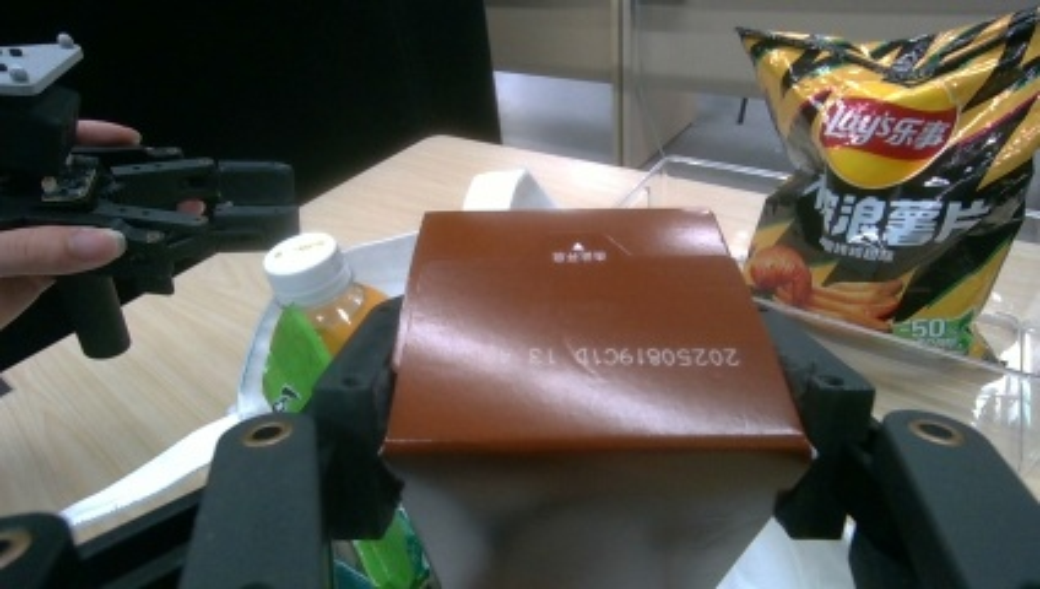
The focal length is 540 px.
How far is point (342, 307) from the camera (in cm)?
21.6
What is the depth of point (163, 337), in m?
0.450
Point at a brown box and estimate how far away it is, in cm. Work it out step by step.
Position in the image: (597, 447)
Edges: (396, 398), (788, 398)
Apparent size = 788 - 396 = 392 px
Physical size: about 5.2 cm
Depth = focal length * physical size / apparent size = 540 * 5.2 / 392 = 7.2 cm
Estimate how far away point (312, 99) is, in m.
1.351
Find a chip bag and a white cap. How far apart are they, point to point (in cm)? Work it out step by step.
Chip bag: pixel (908, 116), depth: about 25.1 cm
White cap: pixel (307, 271), depth: about 20.0 cm
Difference across the image: about 27.5 cm
Depth difference = 25.1 - 20.0 = 5.1 cm
Straight-line distance = sqrt(difference across the image^2 + depth difference^2) = sqrt(27.5^2 + 5.1^2) = 28.0 cm
